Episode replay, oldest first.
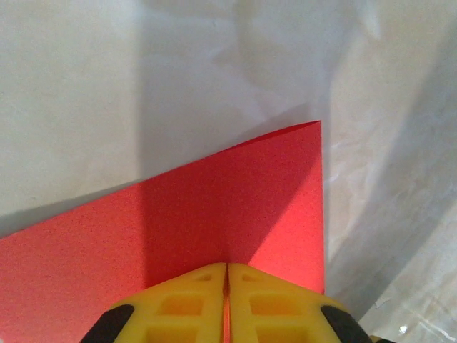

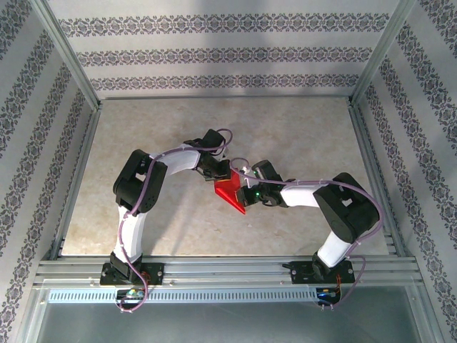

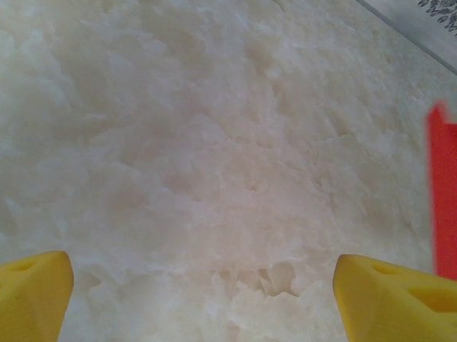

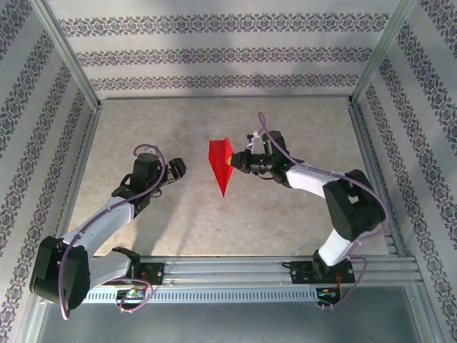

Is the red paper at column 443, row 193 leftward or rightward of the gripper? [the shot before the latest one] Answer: Right, as far as I can tell.
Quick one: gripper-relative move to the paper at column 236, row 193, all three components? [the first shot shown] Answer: I'd say 0.3 cm to the right, 2.9 cm up and 0.4 cm forward.
